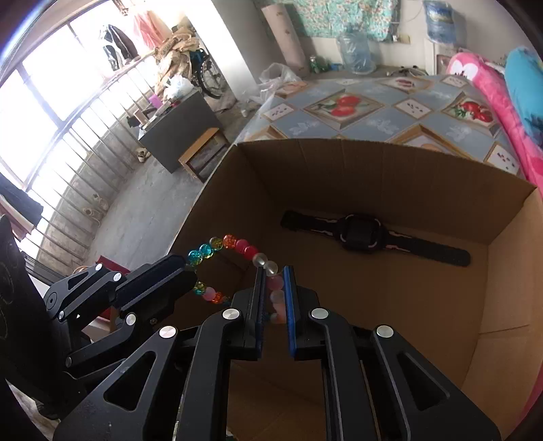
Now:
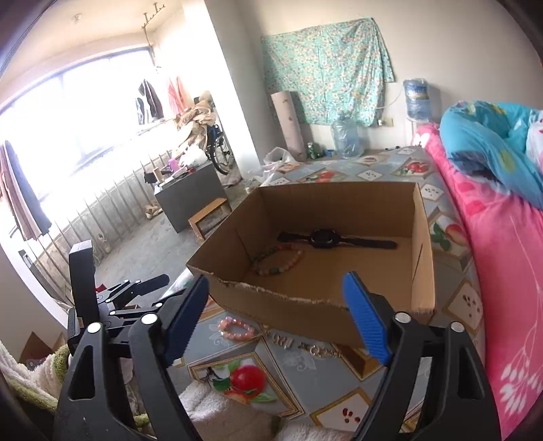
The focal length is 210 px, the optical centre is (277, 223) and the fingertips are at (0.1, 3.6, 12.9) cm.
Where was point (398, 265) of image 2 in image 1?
[470, 296]
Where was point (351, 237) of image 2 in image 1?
[405, 234]
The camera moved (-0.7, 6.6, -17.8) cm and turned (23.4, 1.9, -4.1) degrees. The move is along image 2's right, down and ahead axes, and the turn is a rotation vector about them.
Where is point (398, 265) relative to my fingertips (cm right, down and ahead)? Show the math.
Match in image 1: (470, 296)
Lens distortion: too large to triangulate
Depth: about 25.9 cm
Right of the camera: about 17.3 cm
Down from the camera: about 6.1 cm
Offset = (right, down, depth) - fingertips = (17.3, 6.1, 25.9) - (0.1, 3.6, 12.9) = (17.2, 2.5, 13.0) cm
Between the fingers? no
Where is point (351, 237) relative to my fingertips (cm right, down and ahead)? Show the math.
Match in image 1: (405, 234)
Lens distortion: large, but it has little effect on this depth
Without the rotation = (405, 234) rotated by (-23.4, -1.9, 4.1) degrees = (406, 336)
Disparity in y = 336 - 237 = 99 px
Pixels from centre = 336 - 223 = 113 px
Depth = (focal length * move down - pixels from centre * move ahead) / disparity = (210 * 6.6 - 113 * (-17.8)) / 99 = (1386 - (-2011.4)) / 99 = 3397.4 / 99 = 34.3 cm
Right of the camera: about 12.8 cm
Down from the camera: about 2.4 cm
Offset = (right, down, depth) - fingertips = (12.8, 2.4, 34.3) - (0.1, 3.6, 12.9) = (12.7, -1.2, 21.4) cm
Between the fingers? no
